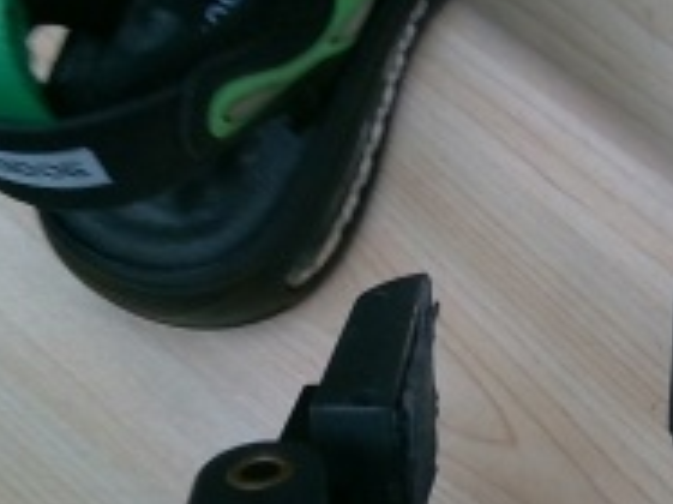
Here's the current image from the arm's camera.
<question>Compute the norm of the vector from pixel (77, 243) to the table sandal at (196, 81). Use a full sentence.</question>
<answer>The real-world distance between pixel (77, 243) and the table sandal at (196, 81) is approximately 5.9 cm.</answer>
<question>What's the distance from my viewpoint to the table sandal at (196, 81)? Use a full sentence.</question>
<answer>From the viewpoint of this photo, the table sandal at (196, 81) is 12.7 cm away.</answer>
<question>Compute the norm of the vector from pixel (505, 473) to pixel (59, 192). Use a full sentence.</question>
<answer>Between pixel (505, 473) and pixel (59, 192), the distance is 11.4 cm.</answer>
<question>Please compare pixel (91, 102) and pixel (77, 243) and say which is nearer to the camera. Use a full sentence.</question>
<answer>Between pixel (91, 102) and pixel (77, 243), the one more in the foreground is pixel (91, 102).</answer>
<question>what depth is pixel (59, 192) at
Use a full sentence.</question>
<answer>The z-distance from the camera to pixel (59, 192) is 13.2 cm.</answer>
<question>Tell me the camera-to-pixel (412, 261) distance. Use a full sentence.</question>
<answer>Pixel (412, 261) appears at a camera distance of 19.0 cm.</answer>
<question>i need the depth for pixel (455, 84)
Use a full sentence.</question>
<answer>Seen from the camera, pixel (455, 84) lies at a depth of 19.2 cm.</answer>
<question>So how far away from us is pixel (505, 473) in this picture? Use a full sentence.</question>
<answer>Seen from the camera, pixel (505, 473) lies at a depth of 18.1 cm.</answer>
